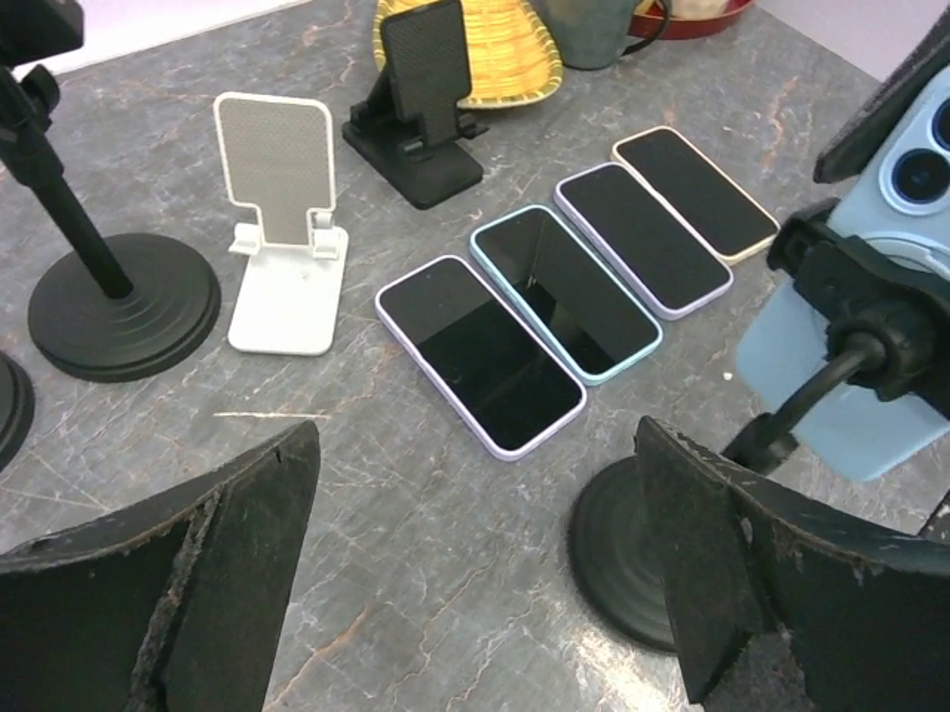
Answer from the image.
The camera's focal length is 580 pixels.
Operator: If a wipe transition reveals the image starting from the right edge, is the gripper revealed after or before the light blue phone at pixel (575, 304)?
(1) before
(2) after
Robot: (2) after
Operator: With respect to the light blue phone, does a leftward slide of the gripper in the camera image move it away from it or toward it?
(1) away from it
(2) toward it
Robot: (1) away from it
